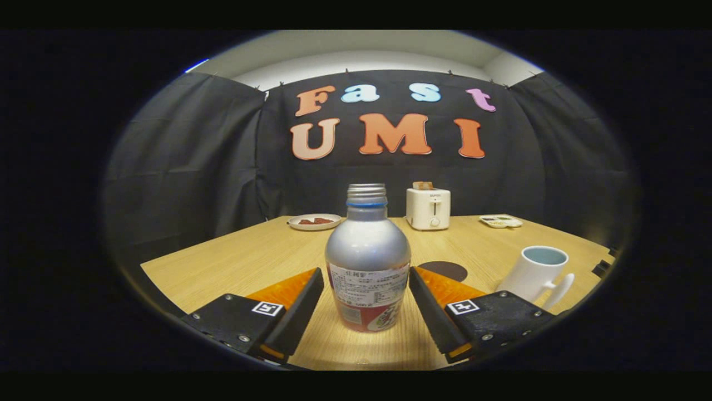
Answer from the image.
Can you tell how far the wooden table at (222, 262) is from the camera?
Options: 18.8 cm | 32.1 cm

32.1 cm

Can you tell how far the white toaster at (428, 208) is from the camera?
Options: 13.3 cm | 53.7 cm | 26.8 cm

53.7 cm

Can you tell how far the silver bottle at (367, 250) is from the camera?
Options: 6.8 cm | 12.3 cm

12.3 cm

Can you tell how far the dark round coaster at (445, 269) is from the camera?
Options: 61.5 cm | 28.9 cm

28.9 cm

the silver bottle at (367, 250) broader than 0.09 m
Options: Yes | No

No

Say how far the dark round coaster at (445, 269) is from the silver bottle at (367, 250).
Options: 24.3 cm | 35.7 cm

24.3 cm

